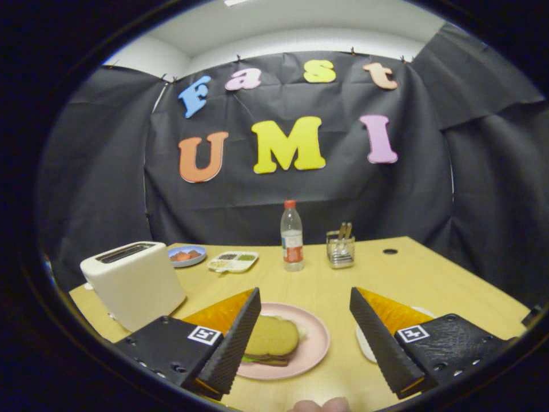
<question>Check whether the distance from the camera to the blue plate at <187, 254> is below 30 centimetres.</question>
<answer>no</answer>
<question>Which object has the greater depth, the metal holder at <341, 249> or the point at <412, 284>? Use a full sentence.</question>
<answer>Of the metal holder at <341, 249> and the point at <412, 284>, the one with the larger depth is the metal holder at <341, 249>.</answer>
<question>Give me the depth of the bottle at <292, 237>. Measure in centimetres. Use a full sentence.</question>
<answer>The camera sees the bottle at <292, 237> at a depth of 50.9 centimetres.</answer>
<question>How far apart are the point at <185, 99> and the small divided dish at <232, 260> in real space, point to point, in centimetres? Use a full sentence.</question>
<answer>Measured in 3D, the distance from the point at <185, 99> to the small divided dish at <232, 260> is 118.1 centimetres.</answer>
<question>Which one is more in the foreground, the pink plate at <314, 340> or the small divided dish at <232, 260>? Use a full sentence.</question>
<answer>From the camera's viewpoint, the closer of the pink plate at <314, 340> and the small divided dish at <232, 260> is the pink plate.</answer>
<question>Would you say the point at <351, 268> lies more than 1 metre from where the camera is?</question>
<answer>no</answer>
